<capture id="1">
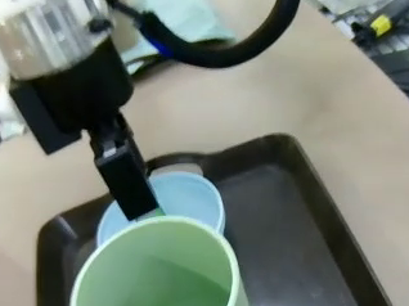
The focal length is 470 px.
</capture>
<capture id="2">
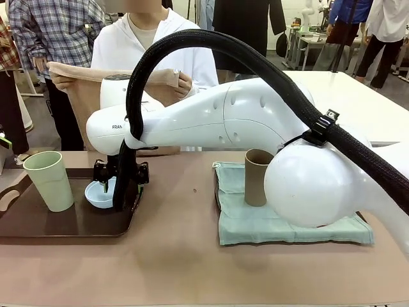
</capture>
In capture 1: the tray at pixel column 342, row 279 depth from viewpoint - 36.3 cm.
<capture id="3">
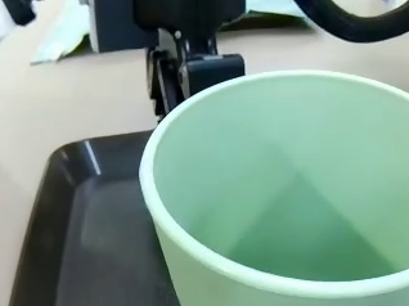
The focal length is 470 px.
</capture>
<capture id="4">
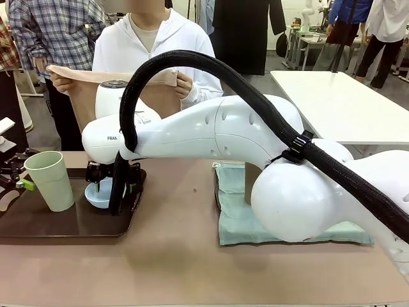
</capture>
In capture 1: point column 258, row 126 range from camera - 53.3 cm.
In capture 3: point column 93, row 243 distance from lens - 31.5 cm.
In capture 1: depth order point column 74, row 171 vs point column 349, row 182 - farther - Point column 74, row 171.
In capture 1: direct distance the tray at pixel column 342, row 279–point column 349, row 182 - 11.2 cm.
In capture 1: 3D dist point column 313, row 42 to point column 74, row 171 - 36.1 cm.
